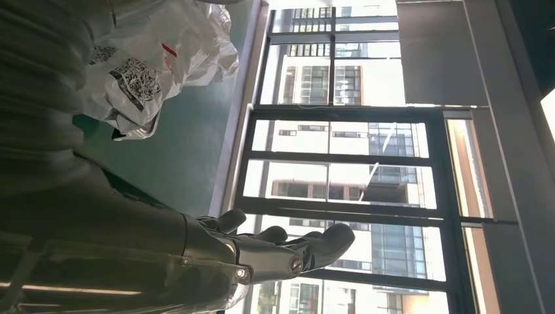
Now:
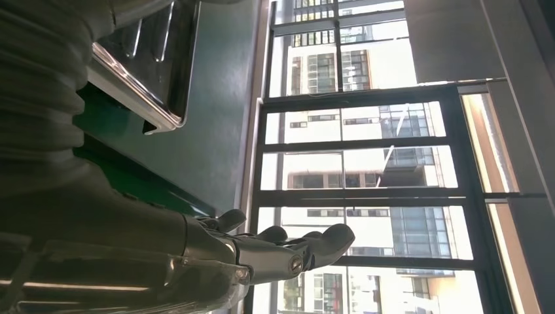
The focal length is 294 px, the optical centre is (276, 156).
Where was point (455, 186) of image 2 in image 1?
[434, 207]
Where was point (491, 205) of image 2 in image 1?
[466, 229]
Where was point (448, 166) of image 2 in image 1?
[429, 187]
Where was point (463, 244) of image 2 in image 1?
[438, 265]
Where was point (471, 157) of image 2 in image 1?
[452, 180]
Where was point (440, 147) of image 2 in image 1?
[423, 168]
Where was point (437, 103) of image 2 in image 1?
[423, 125]
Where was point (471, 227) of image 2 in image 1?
[446, 248]
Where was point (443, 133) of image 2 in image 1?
[426, 155]
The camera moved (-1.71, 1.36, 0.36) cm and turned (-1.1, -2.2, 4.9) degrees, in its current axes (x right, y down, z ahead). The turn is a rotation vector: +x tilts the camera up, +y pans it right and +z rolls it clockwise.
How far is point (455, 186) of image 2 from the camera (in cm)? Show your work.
Same point in image 1: (434, 207)
Lens distortion: small
Without the rotation = (434, 207) rotated by (1.1, 2.2, -4.9) degrees = (452, 188)
Parallax in x = 452 − 455 = -3 px, too small to triangulate
Estimated depth ≈ 169.4 cm
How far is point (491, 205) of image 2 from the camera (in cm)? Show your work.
Same point in image 1: (466, 229)
Lens distortion: small
Without the rotation = (466, 229) rotated by (1.1, 2.2, -4.9) degrees = (487, 208)
Parallax in x = 487 − 491 = -4 px, too small to triangulate
Estimated depth ≈ 161.8 cm
